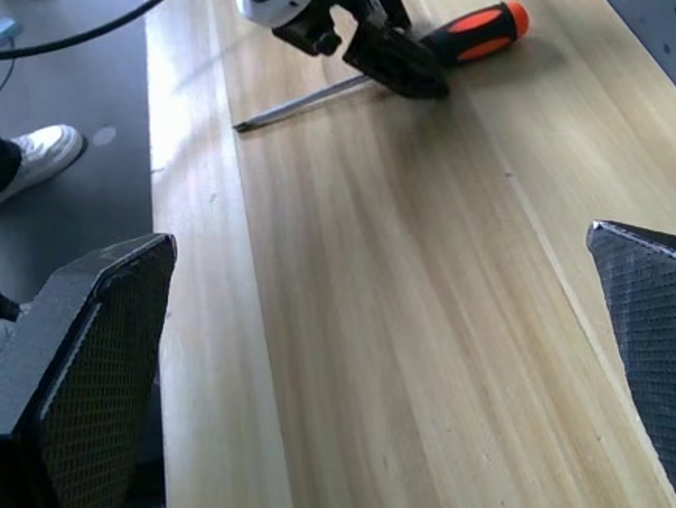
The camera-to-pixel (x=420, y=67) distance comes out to 328 mm.
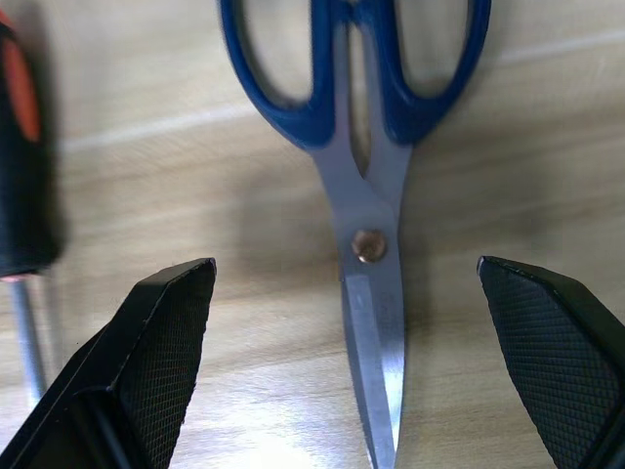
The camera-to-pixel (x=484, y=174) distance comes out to 118 mm.
